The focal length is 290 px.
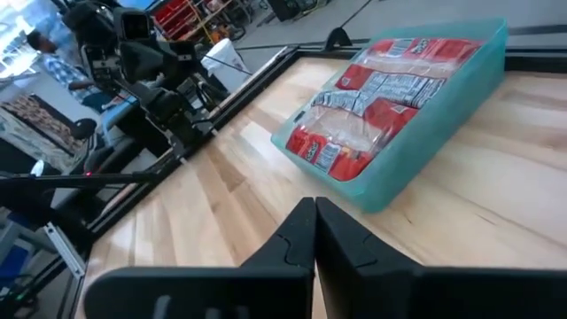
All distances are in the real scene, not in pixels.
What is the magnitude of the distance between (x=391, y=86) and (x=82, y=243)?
0.82m

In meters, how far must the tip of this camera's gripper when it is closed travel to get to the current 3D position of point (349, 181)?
0.18

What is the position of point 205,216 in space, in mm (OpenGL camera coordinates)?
(-148, -97, -518)

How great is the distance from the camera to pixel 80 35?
465 mm

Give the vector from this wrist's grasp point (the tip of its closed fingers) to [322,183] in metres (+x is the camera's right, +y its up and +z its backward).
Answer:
(0.038, -0.011, -0.292)

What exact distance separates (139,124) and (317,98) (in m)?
0.94

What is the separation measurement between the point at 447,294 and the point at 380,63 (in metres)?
0.40

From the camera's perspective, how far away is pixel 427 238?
0.882 ft

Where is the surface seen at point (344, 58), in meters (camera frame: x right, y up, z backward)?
(0.123, 0.230, -0.630)

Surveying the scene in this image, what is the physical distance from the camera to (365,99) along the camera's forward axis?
1.120ft

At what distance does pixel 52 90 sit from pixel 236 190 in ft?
16.55

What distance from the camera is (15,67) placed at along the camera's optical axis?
3.90 metres

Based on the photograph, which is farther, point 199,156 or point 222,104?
point 222,104

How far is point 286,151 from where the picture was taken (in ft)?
1.26

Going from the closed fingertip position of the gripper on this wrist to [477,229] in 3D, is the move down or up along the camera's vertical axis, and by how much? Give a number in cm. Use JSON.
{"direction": "down", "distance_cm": 4.0}

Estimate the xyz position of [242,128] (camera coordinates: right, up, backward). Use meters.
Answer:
(-0.109, 0.083, -0.687)

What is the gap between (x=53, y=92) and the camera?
13.617 ft

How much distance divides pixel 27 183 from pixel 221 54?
2748mm

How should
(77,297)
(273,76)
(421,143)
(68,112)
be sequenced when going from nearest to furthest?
(421,143) → (77,297) → (273,76) → (68,112)

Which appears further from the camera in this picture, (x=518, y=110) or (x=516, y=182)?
(x=518, y=110)

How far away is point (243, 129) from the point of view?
2.229 ft

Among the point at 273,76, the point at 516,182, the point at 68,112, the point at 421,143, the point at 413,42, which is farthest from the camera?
the point at 68,112

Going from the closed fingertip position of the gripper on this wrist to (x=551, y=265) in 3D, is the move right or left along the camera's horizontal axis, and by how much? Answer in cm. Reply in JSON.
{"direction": "right", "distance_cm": 18.0}

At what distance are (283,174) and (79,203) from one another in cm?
93.5

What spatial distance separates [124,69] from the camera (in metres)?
0.47

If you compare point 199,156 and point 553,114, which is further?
point 199,156

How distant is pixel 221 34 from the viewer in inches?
194.80
